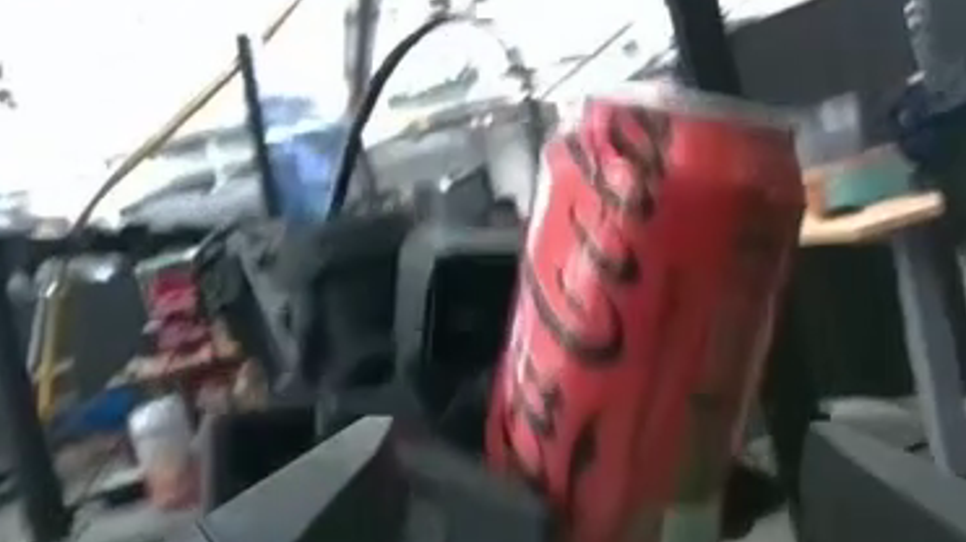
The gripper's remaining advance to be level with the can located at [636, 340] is 0.071 meters.
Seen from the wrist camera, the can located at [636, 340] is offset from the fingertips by 0.013 meters right.
